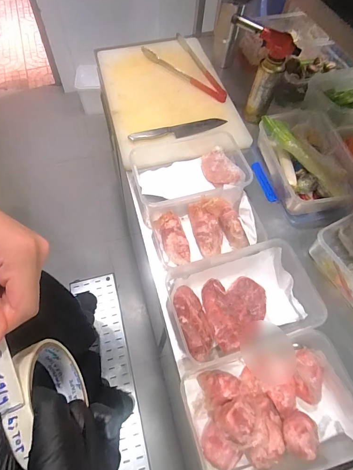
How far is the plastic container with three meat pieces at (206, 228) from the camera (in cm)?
62.5
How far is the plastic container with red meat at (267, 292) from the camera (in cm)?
56.0
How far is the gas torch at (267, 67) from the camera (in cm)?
76.8
